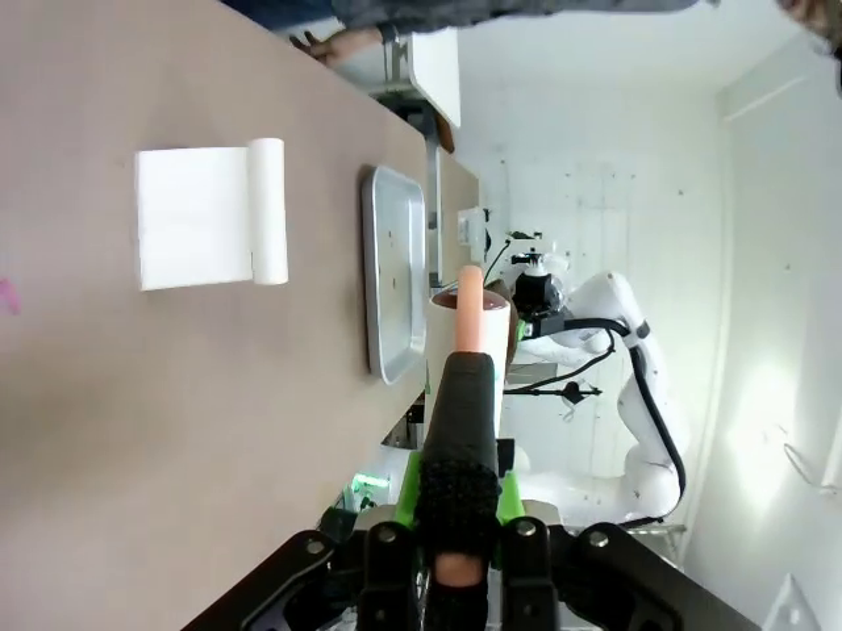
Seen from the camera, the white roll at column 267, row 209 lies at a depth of 12.9 inches.
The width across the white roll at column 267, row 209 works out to 1.0 inches.
